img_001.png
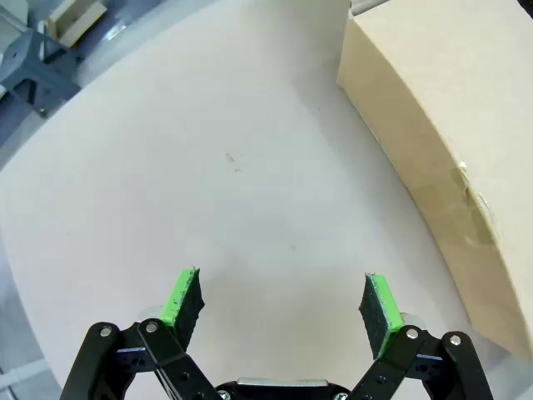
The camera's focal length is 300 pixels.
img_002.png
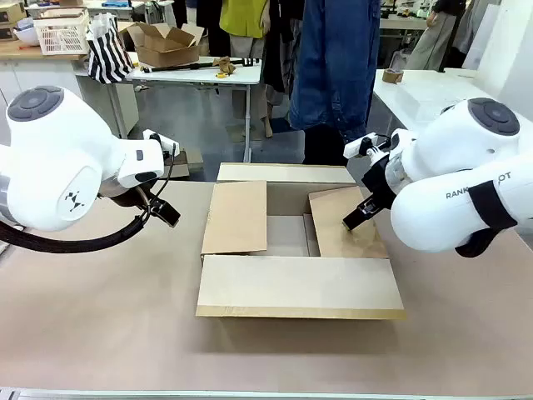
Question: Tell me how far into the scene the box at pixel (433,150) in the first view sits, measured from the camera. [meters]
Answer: The depth of the box at pixel (433,150) in the first view is 0.146 m.

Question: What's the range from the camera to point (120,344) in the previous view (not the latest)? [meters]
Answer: The camera is separated from point (120,344) in the previous view (not the latest) by 0.088 m.

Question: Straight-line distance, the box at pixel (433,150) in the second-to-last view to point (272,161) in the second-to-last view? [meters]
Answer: As the crow flies, the box at pixel (433,150) in the second-to-last view to point (272,161) in the second-to-last view is 0.133 m.

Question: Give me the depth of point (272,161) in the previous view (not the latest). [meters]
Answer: Relative to the camera, point (272,161) in the previous view (not the latest) sits at a depth of 0.247 m.

